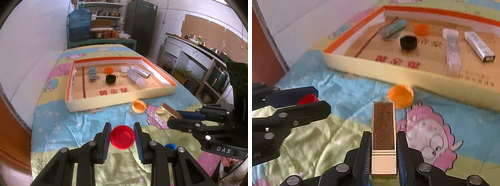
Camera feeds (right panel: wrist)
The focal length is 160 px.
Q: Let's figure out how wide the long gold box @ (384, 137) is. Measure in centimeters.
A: 1.7
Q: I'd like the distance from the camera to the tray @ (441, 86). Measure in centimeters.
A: 18.4
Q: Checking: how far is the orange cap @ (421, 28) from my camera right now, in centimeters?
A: 29.3
